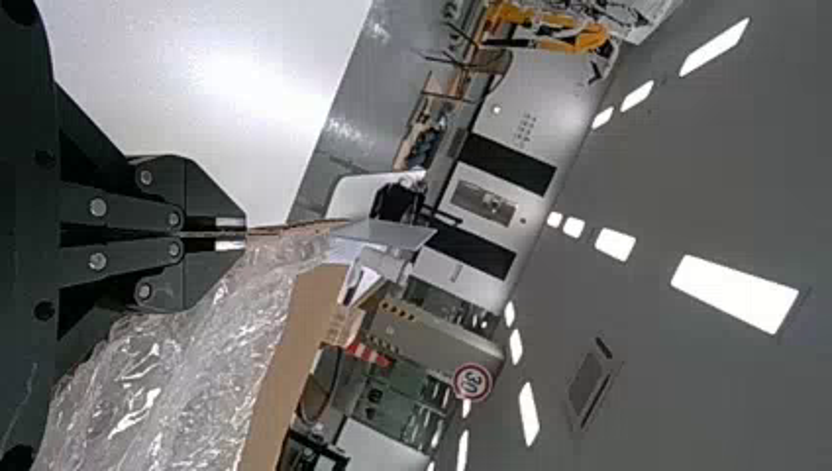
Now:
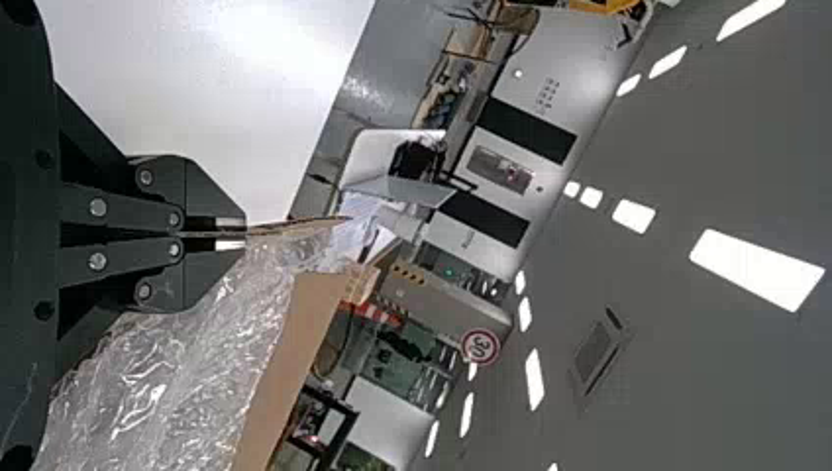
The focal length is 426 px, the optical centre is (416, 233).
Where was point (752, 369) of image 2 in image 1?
[740, 394]
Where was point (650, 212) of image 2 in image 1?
[631, 240]
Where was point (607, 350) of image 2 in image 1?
[599, 380]
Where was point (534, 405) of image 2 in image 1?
[530, 441]
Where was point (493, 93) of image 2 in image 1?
[473, 128]
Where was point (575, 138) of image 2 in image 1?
[555, 169]
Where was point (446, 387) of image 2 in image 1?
[440, 426]
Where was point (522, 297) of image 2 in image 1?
[513, 329]
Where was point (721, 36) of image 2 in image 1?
[683, 71]
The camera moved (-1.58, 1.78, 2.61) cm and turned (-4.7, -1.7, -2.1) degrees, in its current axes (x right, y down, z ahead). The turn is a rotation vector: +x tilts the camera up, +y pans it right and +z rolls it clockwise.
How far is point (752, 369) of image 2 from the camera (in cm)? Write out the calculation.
Match in image 1: (740, 394)
Lens distortion: small
Corrected for the turn = (740, 394) rotated by (4.7, 1.7, 2.1) degrees = (745, 370)
Disparity in x = 745 − 752 = -7 px, too small to triangulate
Estimated depth ≈ 226.4 cm
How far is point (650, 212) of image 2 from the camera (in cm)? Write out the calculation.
Match in image 1: (631, 240)
Lens distortion: small
Corrected for the turn = (631, 240) rotated by (4.7, 1.7, 2.1) degrees = (648, 213)
Disparity in x = 648 − 650 = -2 px, too small to triangulate
Estimated depth ≈ 461.6 cm
